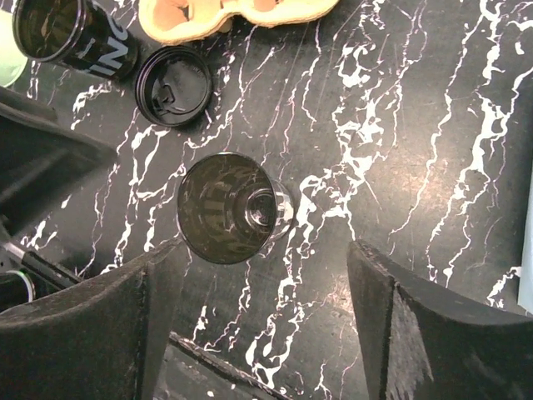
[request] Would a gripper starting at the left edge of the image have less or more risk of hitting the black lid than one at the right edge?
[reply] more
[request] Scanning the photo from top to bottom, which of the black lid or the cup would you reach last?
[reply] the cup
